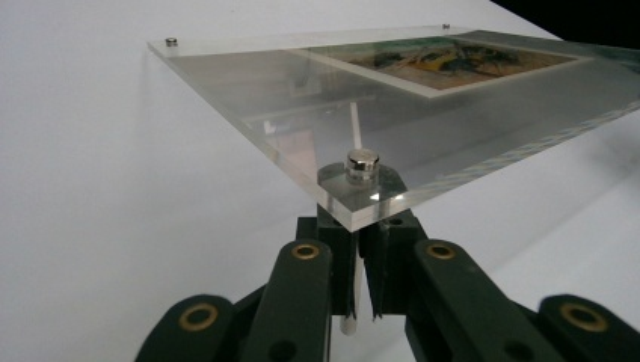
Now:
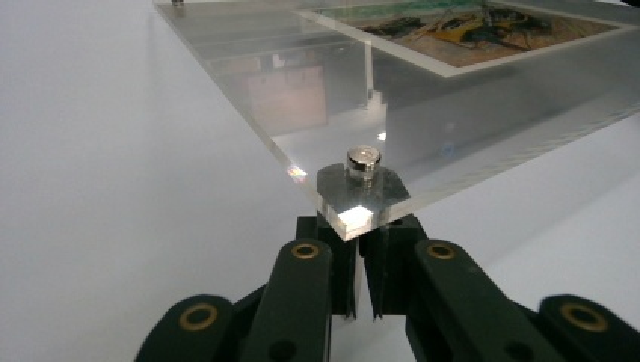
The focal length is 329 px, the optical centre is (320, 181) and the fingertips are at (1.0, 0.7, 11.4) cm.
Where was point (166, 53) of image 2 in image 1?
[159, 88]
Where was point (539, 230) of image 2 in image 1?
[504, 256]
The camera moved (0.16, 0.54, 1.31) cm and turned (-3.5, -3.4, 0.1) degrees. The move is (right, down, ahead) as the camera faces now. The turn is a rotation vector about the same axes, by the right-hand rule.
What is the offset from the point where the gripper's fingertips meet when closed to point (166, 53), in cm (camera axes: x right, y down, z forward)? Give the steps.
In image 1: (159, 88)
Lens distortion: small
With the camera's turn undone = (159, 88) rotated by (3.5, 3.4, -0.1) degrees = (180, 69)
Shift in y = 69 − 53 = 16 px
Pixels from centre = 69 − 181 = -112 px
Depth = (focal length × move down − pixels from centre × move ahead) / shift = (329 × 0.54 − (-112) × 1.31) / 16 = (177.66 − (-146.72)) / 16 = 324.38 / 16 = 20.3 cm
Right of the camera = (x − centre x) × depth / focal length = (166 − 320) × 20.3 / 329 = -9.5 cm
Down from the camera = (y − centre y) × depth / focal length = (53 − 181) × 20.3 / 329 = -7.9 cm
Offset = (right, down, depth) − fingertips = (-9.5, -7.9, 20.3) − (1.0, 0.7, 11.4) = (-10.5, -8.6, 8.9) cm
If I closed now, would that point be between the fingertips? no
